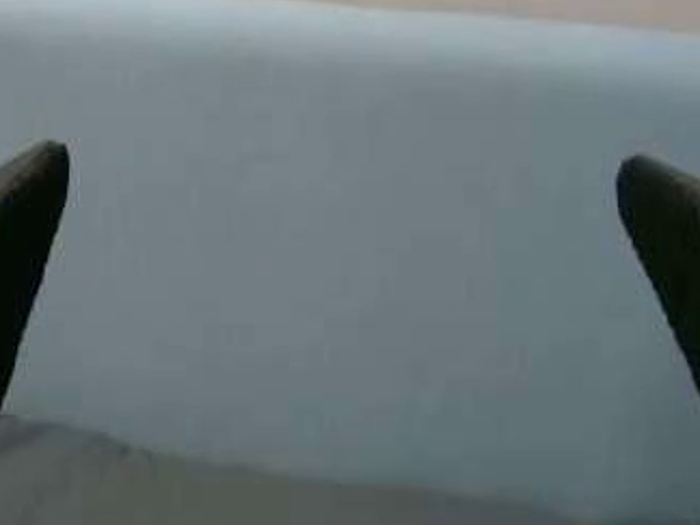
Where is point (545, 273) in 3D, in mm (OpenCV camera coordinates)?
(193, 7, 725)

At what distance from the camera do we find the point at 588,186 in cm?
71.1

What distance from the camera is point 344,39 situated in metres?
0.700

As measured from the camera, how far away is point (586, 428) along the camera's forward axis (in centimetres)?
75.1

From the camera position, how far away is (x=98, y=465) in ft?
2.256

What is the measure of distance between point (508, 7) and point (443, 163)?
7.49 inches

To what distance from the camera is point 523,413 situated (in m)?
0.749

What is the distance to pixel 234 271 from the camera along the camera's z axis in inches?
28.72

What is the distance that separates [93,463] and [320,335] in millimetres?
247

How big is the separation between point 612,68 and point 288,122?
320 mm

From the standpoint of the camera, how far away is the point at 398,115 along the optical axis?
0.701 metres

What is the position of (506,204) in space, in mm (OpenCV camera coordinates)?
(154, -45, 714)

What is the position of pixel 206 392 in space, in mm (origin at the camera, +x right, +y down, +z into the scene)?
(-155, 103, 753)

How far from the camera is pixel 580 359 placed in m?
0.739

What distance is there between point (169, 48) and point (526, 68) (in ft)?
1.171

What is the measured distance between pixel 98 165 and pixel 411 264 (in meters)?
0.334

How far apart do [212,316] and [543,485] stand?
14.38 inches

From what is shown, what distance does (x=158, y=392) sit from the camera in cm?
75.4
